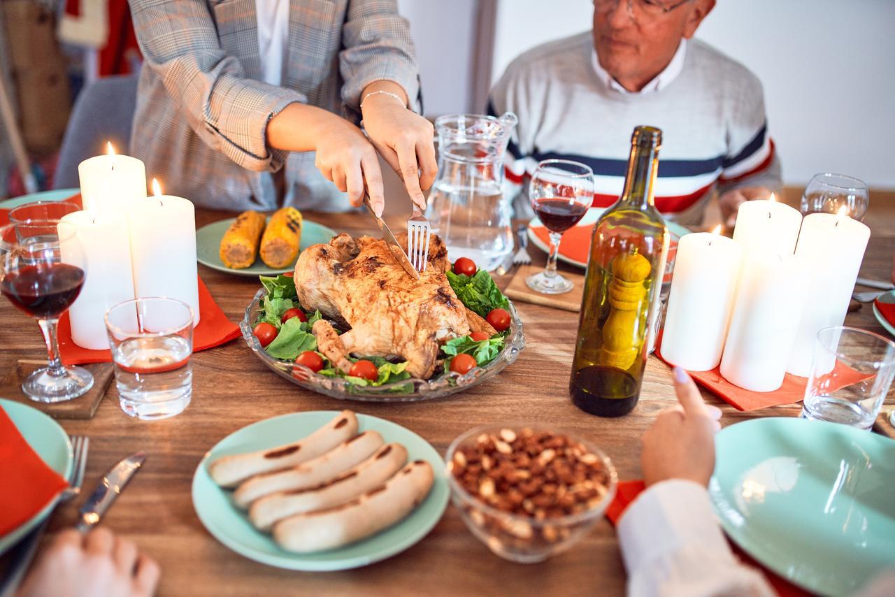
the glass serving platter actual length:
28.0 centimeters.
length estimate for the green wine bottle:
31.4 centimeters.
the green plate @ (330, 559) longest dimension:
23.0 centimeters.
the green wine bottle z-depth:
114.9 centimeters.
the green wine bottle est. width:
7.9 centimeters.
